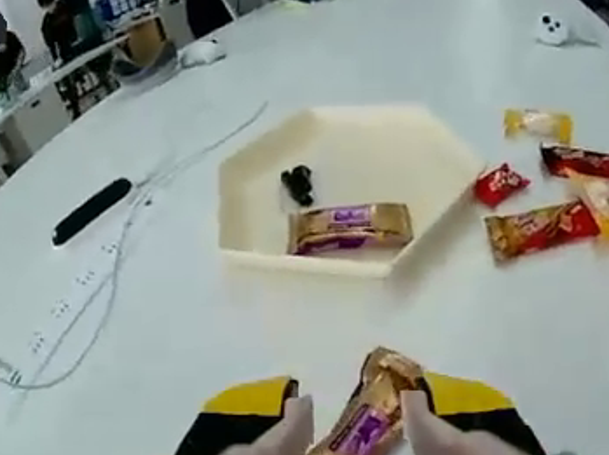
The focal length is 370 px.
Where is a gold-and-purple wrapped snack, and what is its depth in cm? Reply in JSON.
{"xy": [365, 450], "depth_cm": 13.8}
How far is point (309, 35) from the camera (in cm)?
74.0
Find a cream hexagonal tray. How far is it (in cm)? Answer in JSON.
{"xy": [246, 213], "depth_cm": 28.9}
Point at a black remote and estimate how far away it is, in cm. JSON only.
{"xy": [91, 213], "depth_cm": 33.6}
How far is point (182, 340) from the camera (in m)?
0.216
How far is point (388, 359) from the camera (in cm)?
17.2
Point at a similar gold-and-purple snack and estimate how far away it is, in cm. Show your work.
Position in the image: (349, 230)
Opposite edges: (291, 232), (411, 224)
Apparent span = √((411 − 291)² + (232 − 224)²) = 120 px
Real span ≈ 8.2 cm
Distance from the camera = focal length × real span / apparent span = 370 × 8.2 / 120 = 25.3 cm
